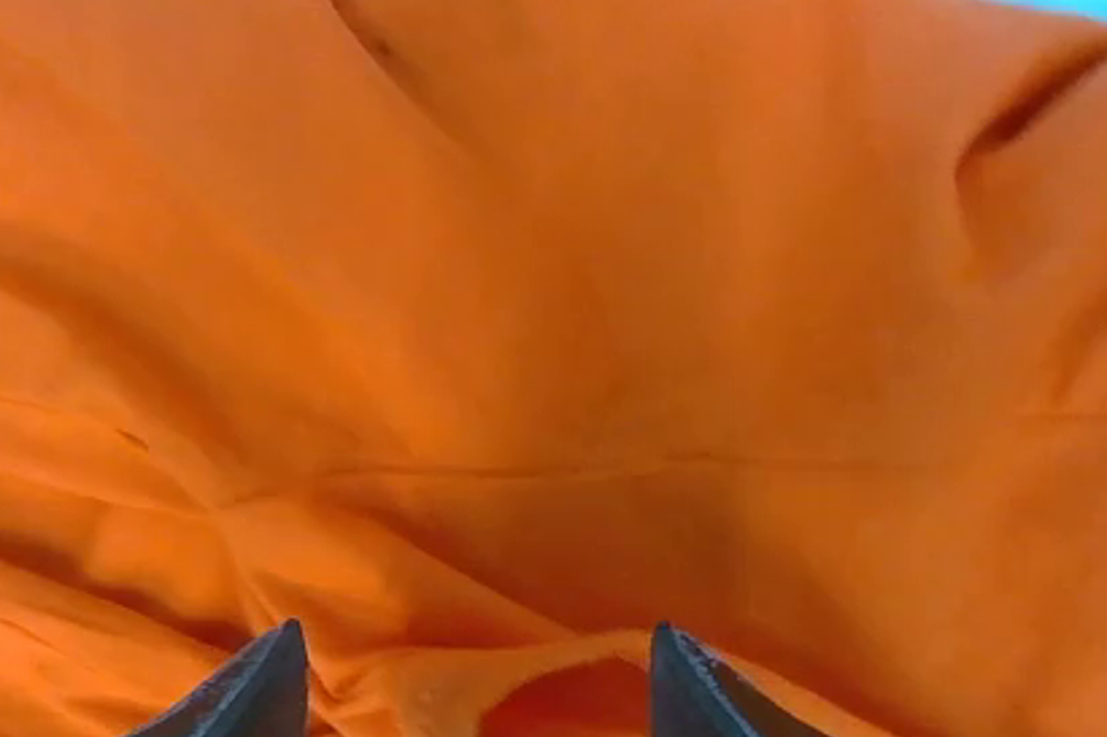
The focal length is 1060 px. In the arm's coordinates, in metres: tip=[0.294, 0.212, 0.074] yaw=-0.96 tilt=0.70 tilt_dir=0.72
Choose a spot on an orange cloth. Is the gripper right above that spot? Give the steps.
Orange cloth: pixel (144, 271)
Where the gripper would land: (496, 595)
Gap right in the picture ≈ -0.061 m
Gap up in the picture ≈ 0.056 m
Picture right, in the arm's axes = (cos(yaw), sin(yaw)) = (cos(-0.96), sin(-0.96)) = (0.574, -0.819)
Picture up, in the arm's axes = (-sin(yaw), cos(yaw)) = (0.819, 0.574)
Move = gap right × picture right + gap up × picture up = -0.061 × (0.574, -0.819) + 0.056 × (0.819, 0.574) = (0.011, 0.082) m
New position = tip + move = (0.294, 0.212) + (0.011, 0.082) = (0.305, 0.294) m
Length of the move = √(0.011² + 0.082²) = 0.083 m
Lined up (within 0.02 m)? 0.083 ≥ 0.02, so no
